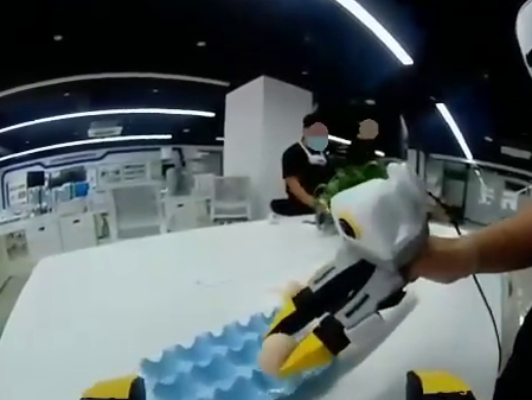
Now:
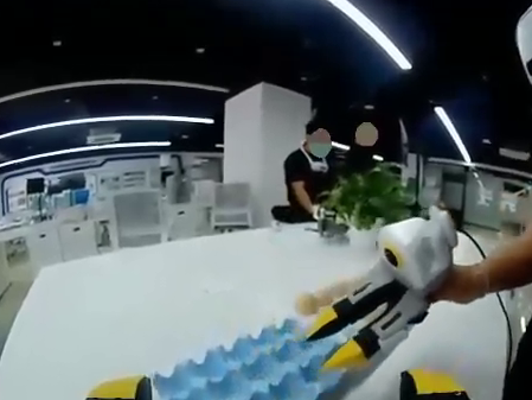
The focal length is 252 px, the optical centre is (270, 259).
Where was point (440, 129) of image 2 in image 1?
[441, 126]
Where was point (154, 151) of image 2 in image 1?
[155, 144]
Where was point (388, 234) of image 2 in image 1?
moved
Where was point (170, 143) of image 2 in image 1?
[171, 136]
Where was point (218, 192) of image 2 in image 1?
[218, 186]
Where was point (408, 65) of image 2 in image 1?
[409, 60]
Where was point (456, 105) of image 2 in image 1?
[458, 102]
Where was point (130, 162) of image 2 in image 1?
[131, 154]
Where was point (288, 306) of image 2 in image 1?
[277, 295]
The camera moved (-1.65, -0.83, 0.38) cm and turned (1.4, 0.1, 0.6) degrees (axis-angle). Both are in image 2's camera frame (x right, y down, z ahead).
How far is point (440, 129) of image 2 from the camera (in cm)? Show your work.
In image 1: (441, 126)
Lens distortion: too large to triangulate
Depth: about 379.6 cm
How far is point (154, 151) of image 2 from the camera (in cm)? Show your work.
In image 1: (155, 144)
Lens distortion: too large to triangulate
Depth: about 536.5 cm
